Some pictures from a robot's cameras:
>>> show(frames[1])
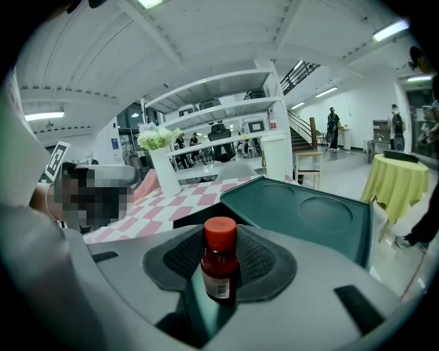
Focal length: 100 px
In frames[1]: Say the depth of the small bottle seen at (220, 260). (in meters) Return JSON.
{"answer_m": 0.10}
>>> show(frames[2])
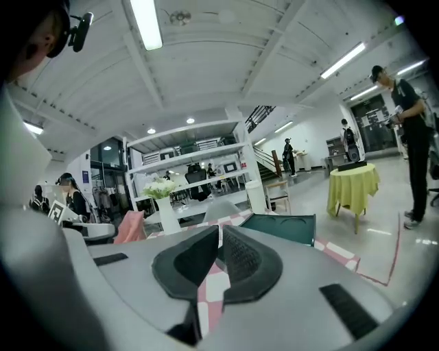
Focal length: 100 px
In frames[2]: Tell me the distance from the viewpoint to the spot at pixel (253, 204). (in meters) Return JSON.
{"answer_m": 0.55}
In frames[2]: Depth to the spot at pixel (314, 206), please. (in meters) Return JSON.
{"answer_m": 1.58}
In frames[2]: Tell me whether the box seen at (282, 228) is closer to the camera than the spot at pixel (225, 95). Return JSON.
{"answer": true}
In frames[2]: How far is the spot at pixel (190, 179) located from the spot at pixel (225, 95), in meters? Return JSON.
{"answer_m": 2.22}
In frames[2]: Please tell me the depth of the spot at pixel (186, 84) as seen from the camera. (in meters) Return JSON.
{"answer_m": 1.64}
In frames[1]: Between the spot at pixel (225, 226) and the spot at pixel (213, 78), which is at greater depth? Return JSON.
{"answer": "spot at pixel (213, 78)"}
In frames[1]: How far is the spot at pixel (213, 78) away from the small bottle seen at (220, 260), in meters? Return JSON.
{"answer_m": 1.66}
